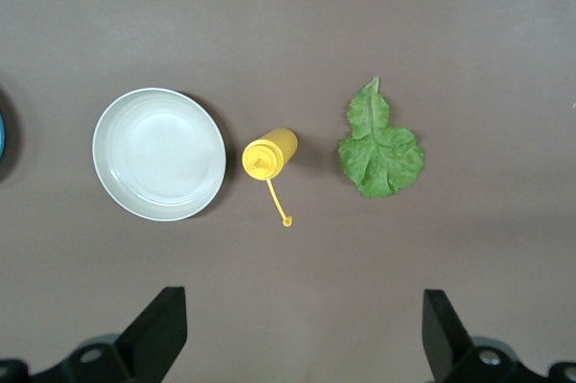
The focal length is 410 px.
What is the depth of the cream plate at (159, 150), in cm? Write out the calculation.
Real span: about 19.5 cm
Opposite edges: (93, 154), (225, 154)
Apparent span = 225 - 93 = 132 px
Depth = focal length * real span / apparent span = 410 * 19.5 / 132 = 60.6 cm
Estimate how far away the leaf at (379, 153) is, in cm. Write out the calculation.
Real span: about 14.1 cm
Opposite edges: (349, 106), (401, 188)
Apparent span = sqrt((401 - 349)^2 + (188 - 106)^2) = 97 px
Depth = focal length * real span / apparent span = 410 * 14.1 / 97 = 59.6 cm
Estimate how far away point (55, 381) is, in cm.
10.0
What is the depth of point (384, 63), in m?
0.57
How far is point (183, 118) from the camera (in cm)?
59.1
